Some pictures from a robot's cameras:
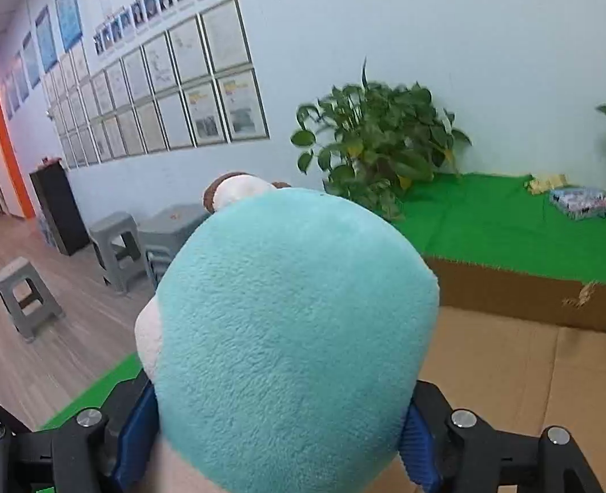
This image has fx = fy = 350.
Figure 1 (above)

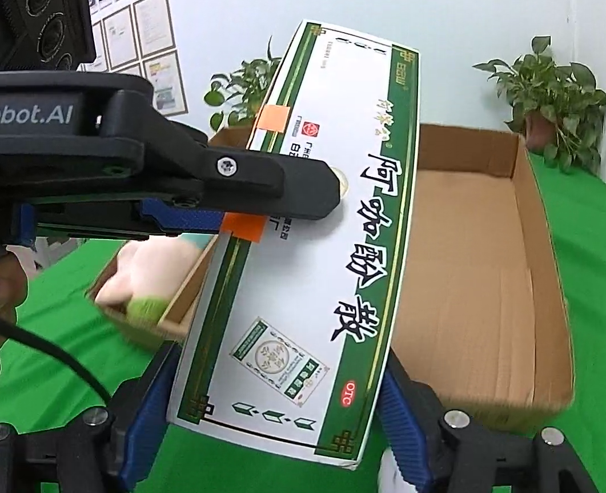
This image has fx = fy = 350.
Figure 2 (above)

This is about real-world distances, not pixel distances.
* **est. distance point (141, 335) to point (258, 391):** 248 mm.
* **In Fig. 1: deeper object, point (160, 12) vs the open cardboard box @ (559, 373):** Point (160, 12).
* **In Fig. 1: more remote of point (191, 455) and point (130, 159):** Point (130, 159).
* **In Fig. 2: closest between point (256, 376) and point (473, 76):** Point (256, 376).
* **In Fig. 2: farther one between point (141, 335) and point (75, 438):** Point (141, 335).
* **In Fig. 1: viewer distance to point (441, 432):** 74 mm.
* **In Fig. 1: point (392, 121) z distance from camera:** 979 mm.
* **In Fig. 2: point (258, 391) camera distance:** 94 mm.
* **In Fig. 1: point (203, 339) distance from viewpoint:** 81 mm.
